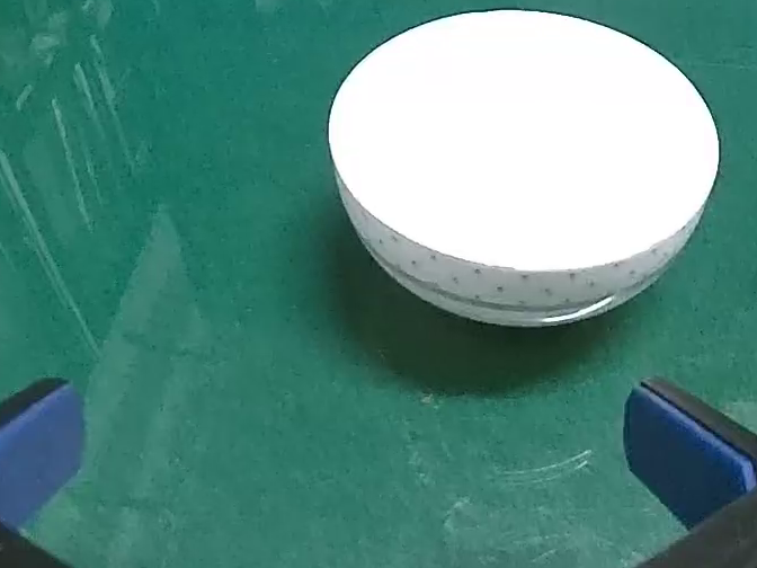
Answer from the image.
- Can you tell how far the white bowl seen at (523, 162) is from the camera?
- Roughly 21.5 cm
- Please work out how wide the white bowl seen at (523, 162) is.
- Roughly 10.1 cm
